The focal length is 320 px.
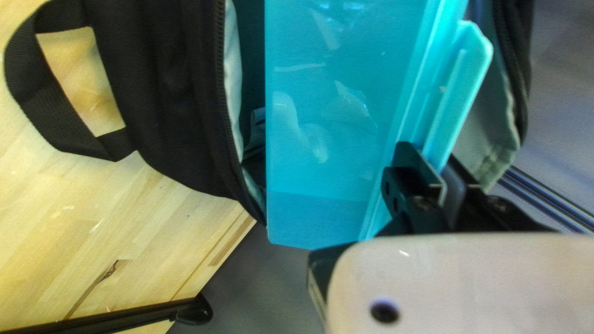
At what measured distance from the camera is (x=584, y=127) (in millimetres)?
614

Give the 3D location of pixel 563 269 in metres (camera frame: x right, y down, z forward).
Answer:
(0.063, 0.025, 0.075)

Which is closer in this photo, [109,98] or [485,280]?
[485,280]

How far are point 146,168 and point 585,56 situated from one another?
2.671 feet

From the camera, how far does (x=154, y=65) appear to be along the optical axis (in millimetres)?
238

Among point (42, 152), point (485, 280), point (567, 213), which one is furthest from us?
point (567, 213)

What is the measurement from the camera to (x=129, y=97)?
241 millimetres

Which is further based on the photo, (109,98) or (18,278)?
(18,278)

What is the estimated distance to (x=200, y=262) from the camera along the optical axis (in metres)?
0.538

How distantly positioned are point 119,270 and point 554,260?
43.6 centimetres

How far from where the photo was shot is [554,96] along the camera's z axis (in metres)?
0.639

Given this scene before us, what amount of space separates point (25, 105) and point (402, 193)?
24.0cm

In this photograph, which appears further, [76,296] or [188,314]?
[188,314]

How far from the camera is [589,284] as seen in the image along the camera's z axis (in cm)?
6.9

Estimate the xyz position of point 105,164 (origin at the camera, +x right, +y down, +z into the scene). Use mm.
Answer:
(-168, 2, 295)

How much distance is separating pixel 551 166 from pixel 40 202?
79.2 centimetres

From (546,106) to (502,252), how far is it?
2.395 ft

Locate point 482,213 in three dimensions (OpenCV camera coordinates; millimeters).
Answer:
(69, 19, 116)

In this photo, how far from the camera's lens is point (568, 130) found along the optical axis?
0.622 metres

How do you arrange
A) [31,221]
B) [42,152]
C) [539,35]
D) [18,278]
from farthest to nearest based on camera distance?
[539,35] → [18,278] → [31,221] → [42,152]

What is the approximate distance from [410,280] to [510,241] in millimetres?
34

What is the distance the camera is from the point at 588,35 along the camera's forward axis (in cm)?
64.1

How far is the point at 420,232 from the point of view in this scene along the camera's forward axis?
0.341ft
